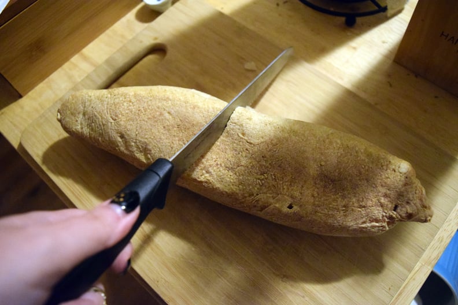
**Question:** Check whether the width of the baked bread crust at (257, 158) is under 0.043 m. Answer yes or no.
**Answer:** No.

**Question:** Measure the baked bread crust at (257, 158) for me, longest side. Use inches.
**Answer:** Approximately 12.7 in.

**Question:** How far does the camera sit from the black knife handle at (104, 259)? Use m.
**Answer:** 0.285 m.

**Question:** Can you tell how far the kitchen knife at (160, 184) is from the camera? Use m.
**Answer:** I'd estimate 0.321 m.

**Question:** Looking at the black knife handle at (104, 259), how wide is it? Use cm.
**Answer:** Best guess: 2.7 cm.

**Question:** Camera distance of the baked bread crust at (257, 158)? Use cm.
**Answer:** The camera is 37.4 cm from the baked bread crust at (257, 158).

